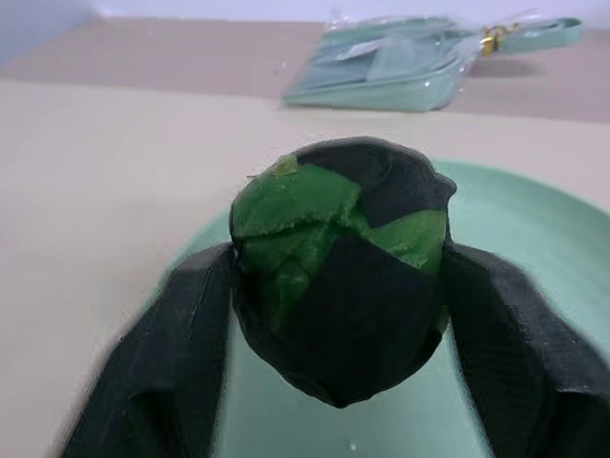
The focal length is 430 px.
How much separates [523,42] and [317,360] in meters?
0.316

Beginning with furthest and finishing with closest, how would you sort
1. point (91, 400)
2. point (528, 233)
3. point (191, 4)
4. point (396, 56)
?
1. point (191, 4)
2. point (396, 56)
3. point (528, 233)
4. point (91, 400)

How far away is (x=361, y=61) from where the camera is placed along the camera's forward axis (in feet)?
1.130

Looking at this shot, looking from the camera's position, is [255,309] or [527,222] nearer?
[255,309]

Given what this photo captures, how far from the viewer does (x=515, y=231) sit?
0.190m

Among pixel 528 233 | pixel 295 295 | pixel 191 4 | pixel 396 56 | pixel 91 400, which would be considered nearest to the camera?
pixel 91 400

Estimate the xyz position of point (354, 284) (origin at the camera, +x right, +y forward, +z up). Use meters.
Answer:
(0.010, 0.086, -0.011)

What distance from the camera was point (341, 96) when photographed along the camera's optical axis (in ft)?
0.991

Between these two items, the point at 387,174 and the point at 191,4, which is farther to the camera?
the point at 191,4

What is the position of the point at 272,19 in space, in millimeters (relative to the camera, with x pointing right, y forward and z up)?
(-36, 474, 235)

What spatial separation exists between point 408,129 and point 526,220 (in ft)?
0.366

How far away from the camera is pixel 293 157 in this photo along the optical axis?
0.099 metres

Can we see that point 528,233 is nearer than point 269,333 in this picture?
No

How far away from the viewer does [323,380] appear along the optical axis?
0.296 ft

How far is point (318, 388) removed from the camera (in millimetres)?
92

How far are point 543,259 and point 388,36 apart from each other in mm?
263

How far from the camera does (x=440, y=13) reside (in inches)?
16.84

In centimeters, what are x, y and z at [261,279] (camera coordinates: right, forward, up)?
(-0.9, 9.2, -1.1)

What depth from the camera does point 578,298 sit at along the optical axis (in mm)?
165

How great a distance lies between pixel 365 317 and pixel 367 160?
34 mm

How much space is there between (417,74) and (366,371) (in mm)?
269

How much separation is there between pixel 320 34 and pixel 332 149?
0.371m

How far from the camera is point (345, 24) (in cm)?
43.8
